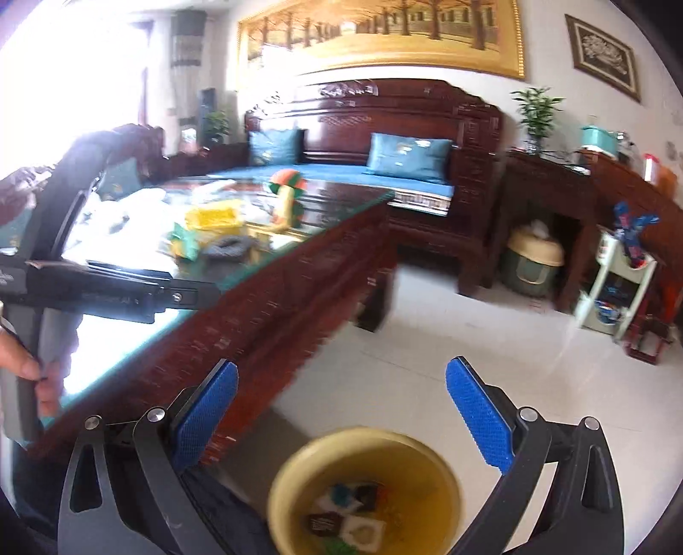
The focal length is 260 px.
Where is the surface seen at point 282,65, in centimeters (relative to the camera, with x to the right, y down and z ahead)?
(-48.8, -188.6, 160.8)

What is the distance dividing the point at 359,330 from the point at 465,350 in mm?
410

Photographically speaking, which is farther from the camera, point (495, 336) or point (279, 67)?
point (279, 67)

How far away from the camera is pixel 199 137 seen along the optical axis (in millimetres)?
1853

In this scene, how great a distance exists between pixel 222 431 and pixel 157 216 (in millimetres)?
418

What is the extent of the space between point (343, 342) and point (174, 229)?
0.701 m

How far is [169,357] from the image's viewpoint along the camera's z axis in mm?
240

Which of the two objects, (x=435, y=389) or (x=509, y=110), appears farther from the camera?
(x=509, y=110)

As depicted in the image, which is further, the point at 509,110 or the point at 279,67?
the point at 279,67

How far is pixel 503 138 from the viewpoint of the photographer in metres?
1.169

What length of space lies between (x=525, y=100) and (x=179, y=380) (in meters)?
1.887

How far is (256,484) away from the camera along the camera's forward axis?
484mm

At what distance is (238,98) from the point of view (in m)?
1.943

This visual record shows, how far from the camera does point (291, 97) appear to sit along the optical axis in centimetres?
168.7

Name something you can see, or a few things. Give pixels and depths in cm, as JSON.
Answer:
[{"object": "sofa", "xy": [384, 128], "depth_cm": 149.0}]

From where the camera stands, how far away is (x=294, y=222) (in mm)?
469

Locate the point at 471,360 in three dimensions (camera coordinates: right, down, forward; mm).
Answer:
(471, 263, 827)

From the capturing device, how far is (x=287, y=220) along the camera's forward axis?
0.457 meters
